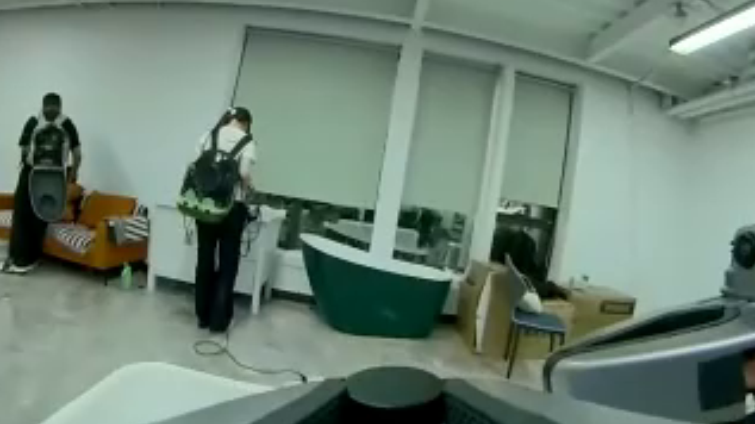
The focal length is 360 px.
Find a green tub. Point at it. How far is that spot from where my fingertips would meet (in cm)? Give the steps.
Where the fingertips would meet: pixel (415, 372), depth: about 11.0 cm
Green tub: pixel (367, 296), depth: about 250.4 cm
Ahead = object depth - fingertip depth = 250.4 - 11.0 = 239.4 cm
Right of the fingertips: about -17.0 cm
Down from the fingertips: about 58.0 cm
Total distance = sqrt(ahead^2 + right^2 + down^2) = sqrt(239.4^2 + (-17.0)^2 + 58.0^2) = 246.9 cm
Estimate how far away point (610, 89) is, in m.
3.302
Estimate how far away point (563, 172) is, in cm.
343.2
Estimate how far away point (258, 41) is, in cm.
318.5
